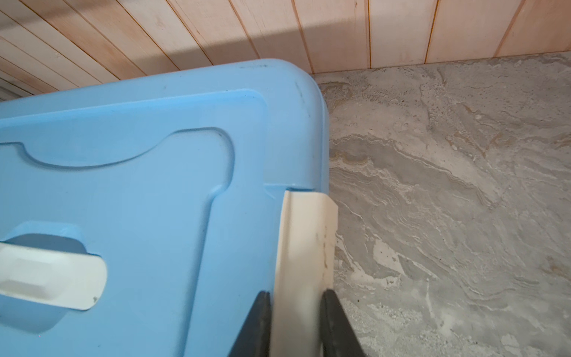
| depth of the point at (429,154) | 26.4 centimetres |
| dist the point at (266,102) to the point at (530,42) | 31.0 centimetres |
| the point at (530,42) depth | 24.5 centimetres |
